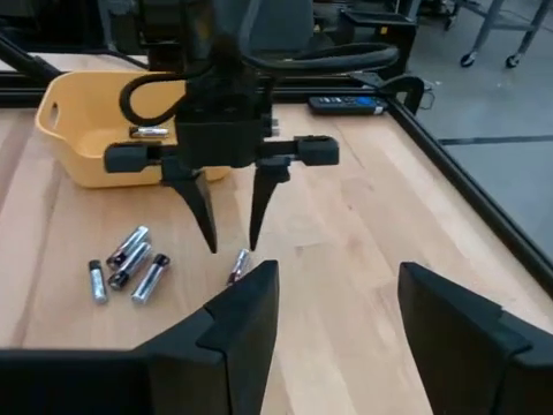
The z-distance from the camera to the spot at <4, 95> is 532 mm.
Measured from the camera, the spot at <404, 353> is 313 mm away.
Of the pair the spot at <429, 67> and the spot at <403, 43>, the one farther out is the spot at <429, 67>.
